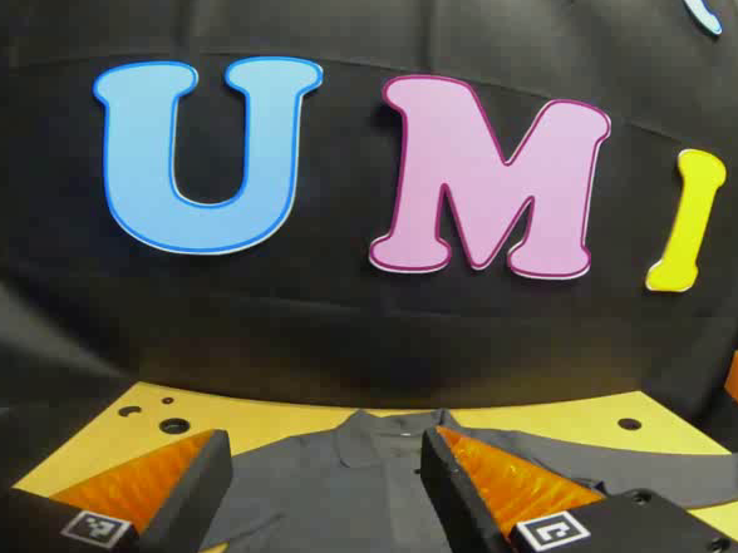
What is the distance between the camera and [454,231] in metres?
0.59

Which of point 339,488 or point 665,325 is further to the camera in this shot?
point 665,325

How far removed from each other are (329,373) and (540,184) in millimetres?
494

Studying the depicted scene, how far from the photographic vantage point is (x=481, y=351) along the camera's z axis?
67.5 centimetres

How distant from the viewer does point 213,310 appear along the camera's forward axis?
61.1 cm

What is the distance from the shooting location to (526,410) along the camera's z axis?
2.460 feet

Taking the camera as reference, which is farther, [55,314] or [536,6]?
[55,314]

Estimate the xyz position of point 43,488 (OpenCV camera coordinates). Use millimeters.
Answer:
(-435, 351, 340)

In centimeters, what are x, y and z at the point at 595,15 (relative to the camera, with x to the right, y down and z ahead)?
(42.0, -50.5, 47.6)

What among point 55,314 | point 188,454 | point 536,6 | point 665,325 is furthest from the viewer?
point 665,325

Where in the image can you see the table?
(97, 442)

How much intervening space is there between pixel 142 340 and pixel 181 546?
65.7cm

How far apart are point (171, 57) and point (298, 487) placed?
742mm

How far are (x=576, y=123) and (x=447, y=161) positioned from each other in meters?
0.24

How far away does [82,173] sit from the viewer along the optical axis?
0.49 meters

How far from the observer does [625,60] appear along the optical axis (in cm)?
50.7

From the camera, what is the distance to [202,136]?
50.1cm

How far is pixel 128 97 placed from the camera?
45.7 centimetres
